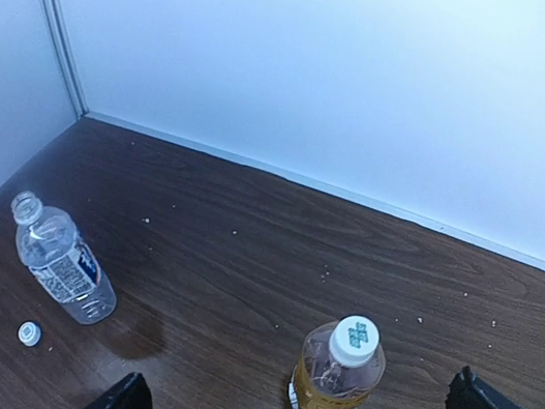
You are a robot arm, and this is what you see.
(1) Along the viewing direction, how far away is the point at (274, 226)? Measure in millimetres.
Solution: 509 millimetres
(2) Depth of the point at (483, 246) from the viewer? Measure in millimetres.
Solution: 484 millimetres
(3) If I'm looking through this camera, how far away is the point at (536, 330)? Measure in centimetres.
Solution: 37.7 centimetres
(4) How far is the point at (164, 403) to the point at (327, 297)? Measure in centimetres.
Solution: 23.5 centimetres
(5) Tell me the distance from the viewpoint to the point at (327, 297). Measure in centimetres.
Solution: 42.9 centimetres
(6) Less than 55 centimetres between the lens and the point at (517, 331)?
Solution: Yes
